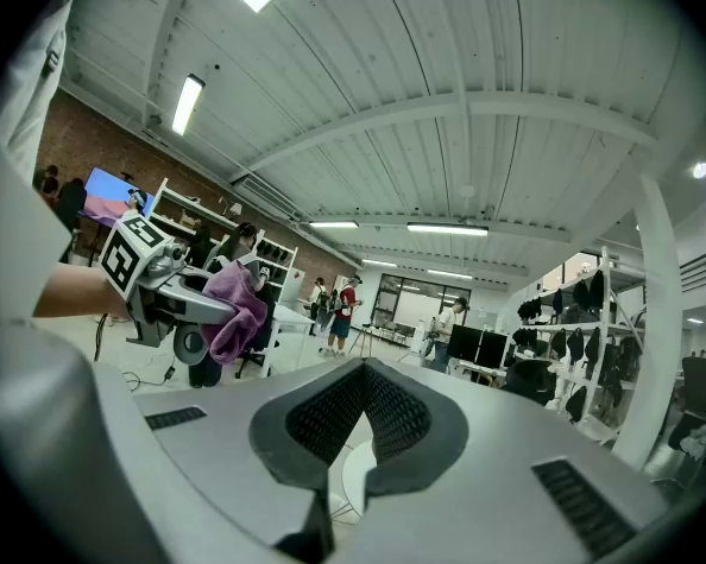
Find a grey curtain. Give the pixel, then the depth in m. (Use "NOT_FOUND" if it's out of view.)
NOT_FOUND

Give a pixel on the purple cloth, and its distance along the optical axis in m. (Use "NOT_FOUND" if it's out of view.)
(232, 287), 0.23m

